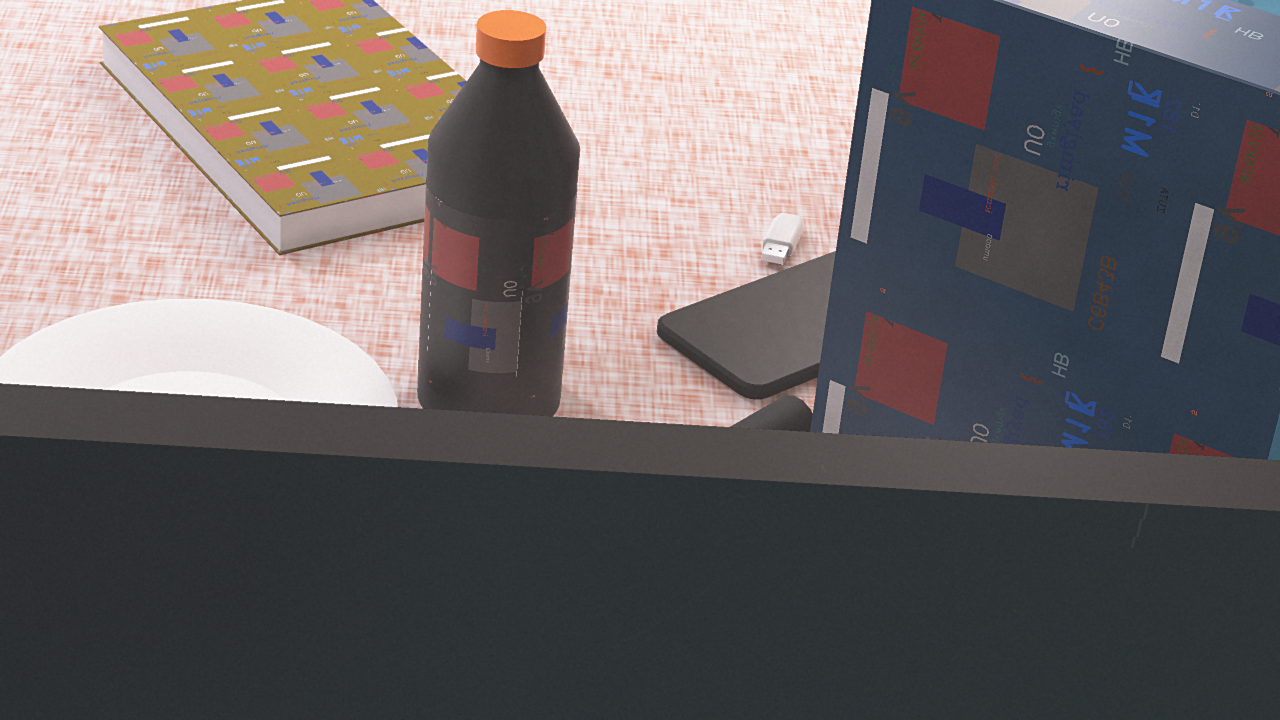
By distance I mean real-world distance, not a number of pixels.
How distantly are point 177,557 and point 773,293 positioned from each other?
758 millimetres

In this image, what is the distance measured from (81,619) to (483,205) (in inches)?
22.32

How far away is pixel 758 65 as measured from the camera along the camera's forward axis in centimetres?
155.4

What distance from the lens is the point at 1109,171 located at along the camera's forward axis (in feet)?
3.07

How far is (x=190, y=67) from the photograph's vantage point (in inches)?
56.74

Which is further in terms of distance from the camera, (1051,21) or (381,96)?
(381,96)

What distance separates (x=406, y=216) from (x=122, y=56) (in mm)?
213

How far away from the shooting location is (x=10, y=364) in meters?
1.20

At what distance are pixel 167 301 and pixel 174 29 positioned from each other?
28.2cm

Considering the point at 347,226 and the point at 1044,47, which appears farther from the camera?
the point at 347,226

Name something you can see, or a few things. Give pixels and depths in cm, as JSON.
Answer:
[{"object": "book", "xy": [293, 110], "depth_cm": 140.9}, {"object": "plug", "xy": [782, 238], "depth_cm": 136.5}]

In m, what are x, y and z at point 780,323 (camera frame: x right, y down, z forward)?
(0.069, -0.018, 1.296)

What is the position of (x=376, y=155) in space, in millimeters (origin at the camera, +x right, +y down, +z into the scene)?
(-137, -107, 1375)

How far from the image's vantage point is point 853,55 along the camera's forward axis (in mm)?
1576

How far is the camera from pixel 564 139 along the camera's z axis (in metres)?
1.15

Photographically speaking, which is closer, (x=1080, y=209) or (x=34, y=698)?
(x=34, y=698)

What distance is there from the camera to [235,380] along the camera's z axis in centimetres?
122.3

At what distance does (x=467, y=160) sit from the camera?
1139mm
